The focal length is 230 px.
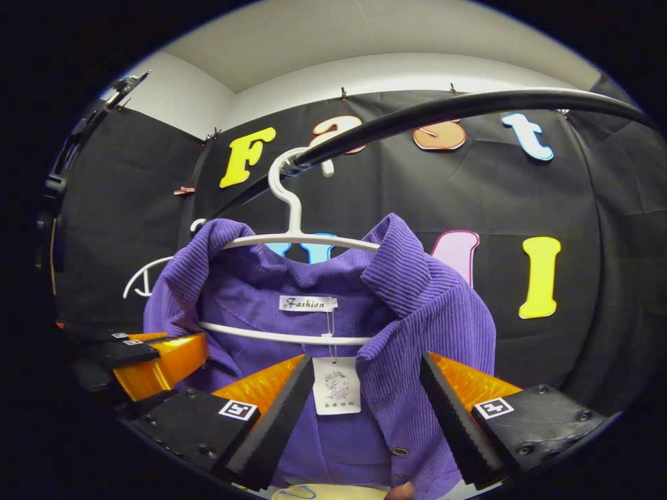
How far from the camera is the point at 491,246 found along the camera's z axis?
20.74 inches

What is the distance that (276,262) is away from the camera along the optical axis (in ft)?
0.69

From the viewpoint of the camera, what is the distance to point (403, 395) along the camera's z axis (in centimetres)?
16.4

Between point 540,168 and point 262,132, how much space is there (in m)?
1.18

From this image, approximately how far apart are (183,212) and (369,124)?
1.08m

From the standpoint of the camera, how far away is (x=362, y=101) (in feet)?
2.48

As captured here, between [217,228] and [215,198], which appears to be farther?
[215,198]

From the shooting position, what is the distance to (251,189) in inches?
9.74

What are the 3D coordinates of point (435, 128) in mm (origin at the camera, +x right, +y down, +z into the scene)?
(345, -503, 627)

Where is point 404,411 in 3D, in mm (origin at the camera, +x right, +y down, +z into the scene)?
(66, 191, 163)

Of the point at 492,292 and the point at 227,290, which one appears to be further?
the point at 492,292

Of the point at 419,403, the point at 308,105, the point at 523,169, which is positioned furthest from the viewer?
the point at 308,105

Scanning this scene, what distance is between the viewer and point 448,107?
90 millimetres

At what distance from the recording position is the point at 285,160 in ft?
0.61

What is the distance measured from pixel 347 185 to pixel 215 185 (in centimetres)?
64.1

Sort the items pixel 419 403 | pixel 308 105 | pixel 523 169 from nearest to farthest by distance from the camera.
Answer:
1. pixel 419 403
2. pixel 523 169
3. pixel 308 105

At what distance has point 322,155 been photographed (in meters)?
0.16

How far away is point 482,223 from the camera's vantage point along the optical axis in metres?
0.55

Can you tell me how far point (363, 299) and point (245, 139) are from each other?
106.4cm

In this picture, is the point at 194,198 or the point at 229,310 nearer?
the point at 229,310

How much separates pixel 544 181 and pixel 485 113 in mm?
758

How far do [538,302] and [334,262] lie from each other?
2.226ft

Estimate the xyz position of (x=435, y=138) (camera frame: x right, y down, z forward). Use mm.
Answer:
(337, -448, 625)
